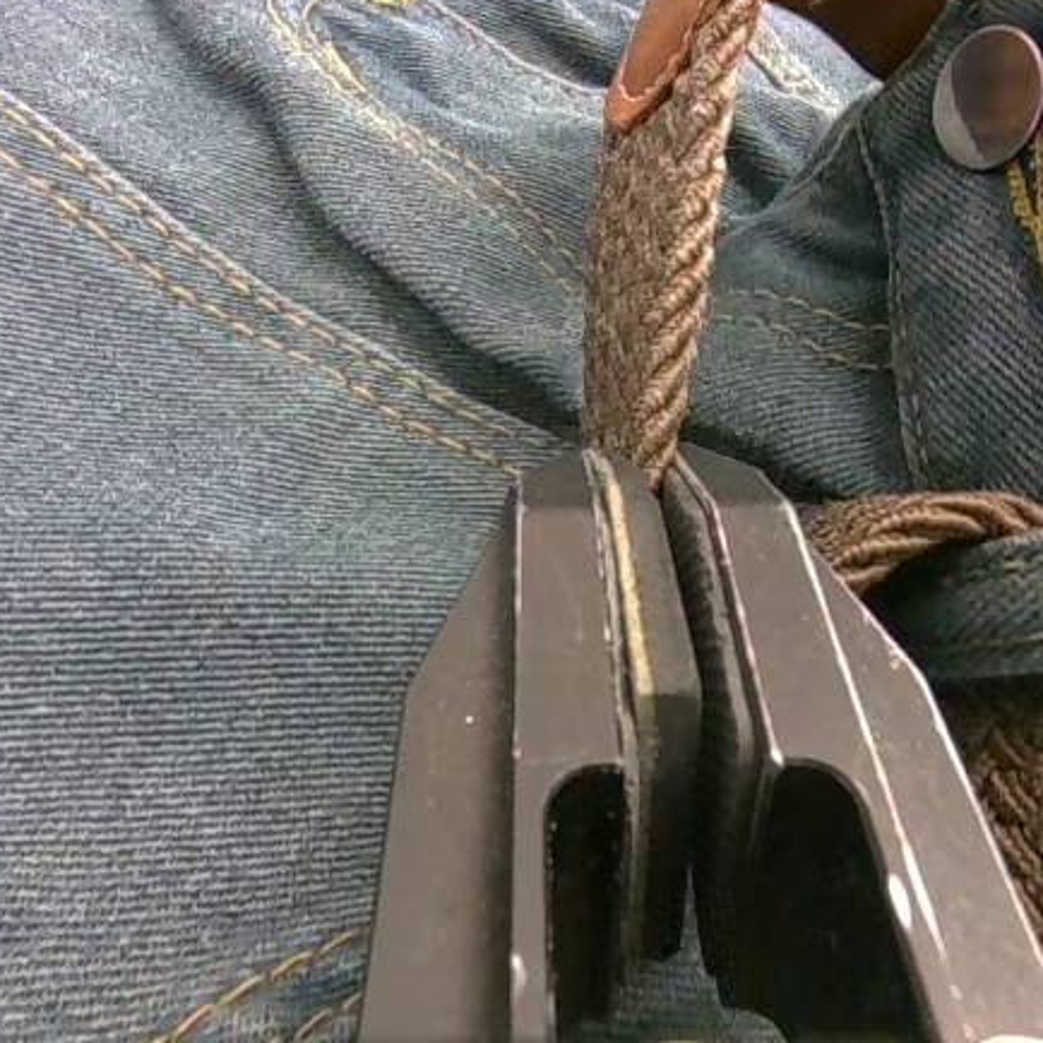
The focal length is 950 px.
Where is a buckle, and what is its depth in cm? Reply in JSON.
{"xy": [654, 700], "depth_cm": 6.2}
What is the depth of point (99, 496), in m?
0.110
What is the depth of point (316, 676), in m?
0.104
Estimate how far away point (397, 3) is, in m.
0.186
